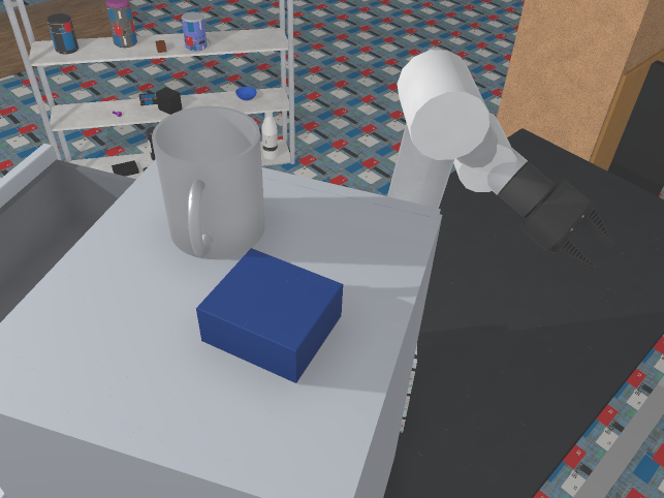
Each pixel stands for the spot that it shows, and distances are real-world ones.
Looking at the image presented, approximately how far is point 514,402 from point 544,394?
6.1cm

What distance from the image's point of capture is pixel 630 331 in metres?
1.21

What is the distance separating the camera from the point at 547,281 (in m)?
1.30

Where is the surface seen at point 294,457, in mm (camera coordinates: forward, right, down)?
(454, -26, 149)

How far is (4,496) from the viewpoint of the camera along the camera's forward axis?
0.83 meters

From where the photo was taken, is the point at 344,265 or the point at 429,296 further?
the point at 429,296

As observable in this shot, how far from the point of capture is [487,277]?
1.31 m

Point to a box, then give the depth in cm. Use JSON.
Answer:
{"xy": [271, 314], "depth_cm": 49.5}

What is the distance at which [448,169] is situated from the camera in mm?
809

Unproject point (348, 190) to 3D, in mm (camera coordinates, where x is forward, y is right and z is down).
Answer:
(679, 18, -63)

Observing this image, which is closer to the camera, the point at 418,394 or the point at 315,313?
the point at 315,313

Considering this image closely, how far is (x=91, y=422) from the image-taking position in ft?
1.54

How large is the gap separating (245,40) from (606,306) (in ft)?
5.23

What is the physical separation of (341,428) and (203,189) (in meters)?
0.23

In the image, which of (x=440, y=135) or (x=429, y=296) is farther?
(x=429, y=296)

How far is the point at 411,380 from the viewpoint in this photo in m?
0.94

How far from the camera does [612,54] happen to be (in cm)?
217.1

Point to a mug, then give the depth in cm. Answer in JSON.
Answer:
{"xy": [211, 182], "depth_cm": 53.6}

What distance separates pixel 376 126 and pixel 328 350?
7.840ft
